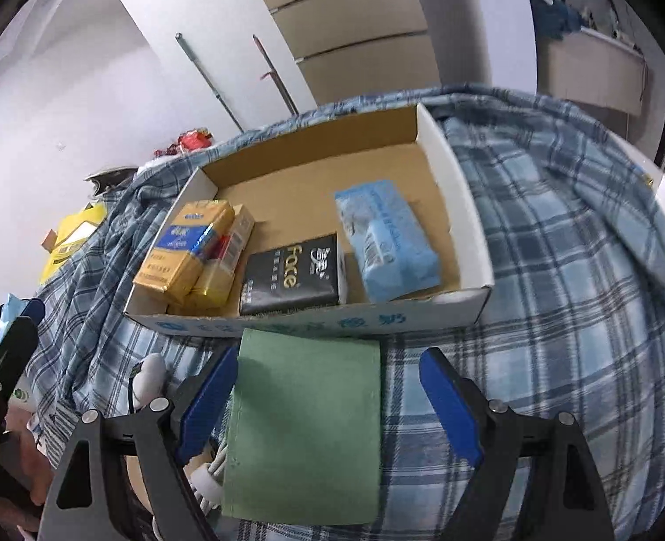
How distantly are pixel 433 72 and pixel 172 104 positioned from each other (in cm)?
296.3

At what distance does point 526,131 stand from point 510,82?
1074mm

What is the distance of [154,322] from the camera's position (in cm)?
16.0

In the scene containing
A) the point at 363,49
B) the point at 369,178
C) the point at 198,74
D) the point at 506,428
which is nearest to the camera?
the point at 506,428

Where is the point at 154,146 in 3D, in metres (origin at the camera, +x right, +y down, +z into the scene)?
(-2.026, -1.433, 2.360)

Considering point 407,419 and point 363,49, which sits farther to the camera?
point 363,49

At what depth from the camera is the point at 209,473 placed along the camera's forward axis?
0.317 ft

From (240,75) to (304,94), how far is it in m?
0.510

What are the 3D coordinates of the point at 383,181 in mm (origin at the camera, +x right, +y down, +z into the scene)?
(35, -61, 176)

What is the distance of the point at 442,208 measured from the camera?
0.175m

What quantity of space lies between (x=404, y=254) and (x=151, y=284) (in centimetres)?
16.6

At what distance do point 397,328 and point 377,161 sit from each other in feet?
0.520

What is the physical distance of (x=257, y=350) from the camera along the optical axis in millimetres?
122

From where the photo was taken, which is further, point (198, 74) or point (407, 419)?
point (198, 74)

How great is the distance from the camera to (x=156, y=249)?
0.603ft

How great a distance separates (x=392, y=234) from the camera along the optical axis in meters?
0.139

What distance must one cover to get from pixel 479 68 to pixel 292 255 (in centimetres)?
136.2

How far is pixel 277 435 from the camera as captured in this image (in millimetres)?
101

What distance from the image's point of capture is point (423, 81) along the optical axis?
2.703 ft

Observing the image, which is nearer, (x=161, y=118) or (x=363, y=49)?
(x=363, y=49)

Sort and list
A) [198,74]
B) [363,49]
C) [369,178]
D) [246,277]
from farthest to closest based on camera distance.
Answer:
[198,74], [363,49], [369,178], [246,277]

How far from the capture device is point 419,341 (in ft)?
0.437

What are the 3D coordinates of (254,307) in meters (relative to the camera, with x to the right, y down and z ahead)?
(-0.045, 0.021, 0.150)
